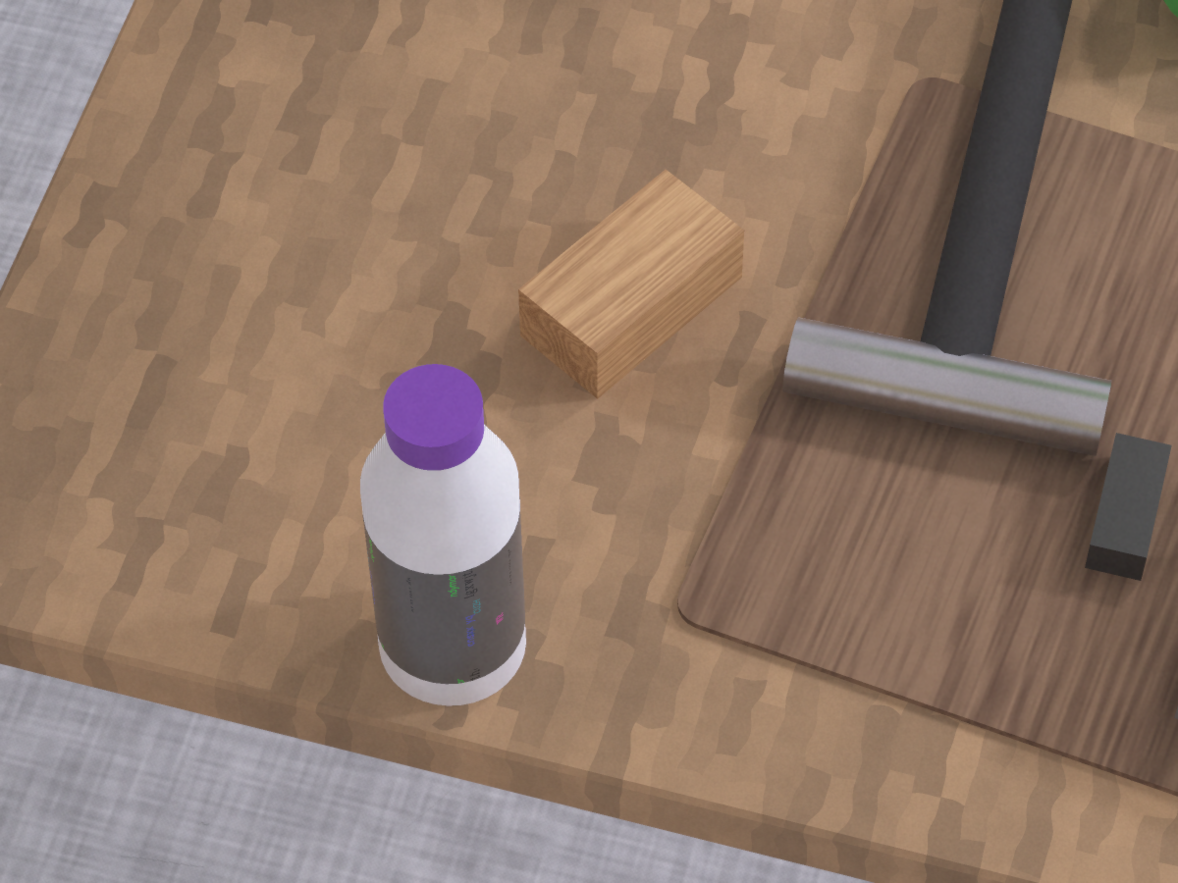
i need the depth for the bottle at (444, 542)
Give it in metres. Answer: 1.038m
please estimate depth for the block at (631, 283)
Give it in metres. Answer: 1.181m
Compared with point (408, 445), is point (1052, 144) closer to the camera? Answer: nope
